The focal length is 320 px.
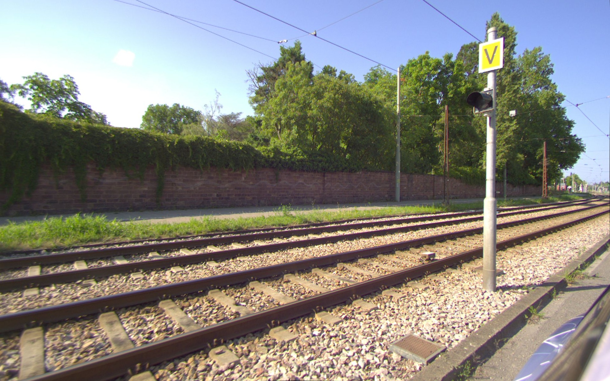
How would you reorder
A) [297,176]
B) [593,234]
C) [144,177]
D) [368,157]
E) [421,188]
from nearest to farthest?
[593,234], [144,177], [297,176], [368,157], [421,188]

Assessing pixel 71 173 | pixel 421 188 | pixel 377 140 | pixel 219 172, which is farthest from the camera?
pixel 421 188

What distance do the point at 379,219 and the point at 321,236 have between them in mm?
5058

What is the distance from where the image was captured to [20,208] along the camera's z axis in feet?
34.9

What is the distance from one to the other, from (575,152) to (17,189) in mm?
79788

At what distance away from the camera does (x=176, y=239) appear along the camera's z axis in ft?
27.2

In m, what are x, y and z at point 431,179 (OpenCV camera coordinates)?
(12.27, -0.68, 29.56)

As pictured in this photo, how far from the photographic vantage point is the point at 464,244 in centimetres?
845

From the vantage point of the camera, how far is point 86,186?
1179cm

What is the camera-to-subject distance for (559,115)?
56.2 metres

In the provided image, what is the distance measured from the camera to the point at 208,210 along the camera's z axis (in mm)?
14728

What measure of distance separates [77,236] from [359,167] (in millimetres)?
17827

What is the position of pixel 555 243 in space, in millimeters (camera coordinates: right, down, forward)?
(6522, 1414, 8095)

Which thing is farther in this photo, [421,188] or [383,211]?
[421,188]

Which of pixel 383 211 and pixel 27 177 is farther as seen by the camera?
pixel 383 211

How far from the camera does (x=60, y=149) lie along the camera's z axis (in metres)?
11.1

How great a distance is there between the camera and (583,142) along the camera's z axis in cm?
6426

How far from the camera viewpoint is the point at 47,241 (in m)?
6.86

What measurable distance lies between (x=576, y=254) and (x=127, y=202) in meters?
14.5

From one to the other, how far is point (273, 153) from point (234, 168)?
2461 millimetres

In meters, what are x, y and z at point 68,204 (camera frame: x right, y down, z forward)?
(-8.56, 0.65, 11.60)

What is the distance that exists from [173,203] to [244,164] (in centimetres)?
382
